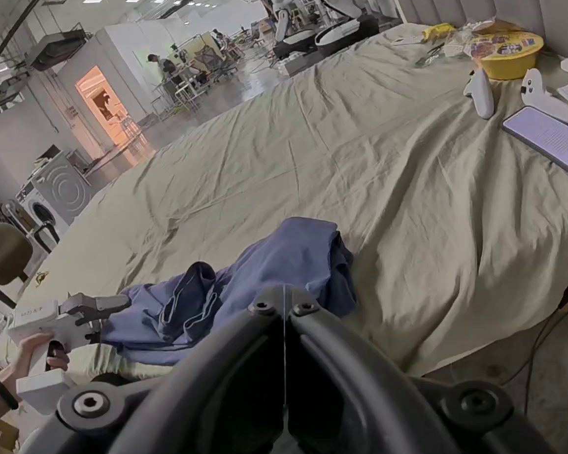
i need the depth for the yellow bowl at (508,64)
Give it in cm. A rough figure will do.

roughly 36cm

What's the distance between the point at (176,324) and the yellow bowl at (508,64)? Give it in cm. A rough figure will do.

roughly 72cm

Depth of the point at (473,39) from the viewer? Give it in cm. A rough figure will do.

roughly 45cm

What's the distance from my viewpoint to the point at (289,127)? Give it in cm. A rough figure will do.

roughly 70cm

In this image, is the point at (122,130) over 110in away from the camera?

yes

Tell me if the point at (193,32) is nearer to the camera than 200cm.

no

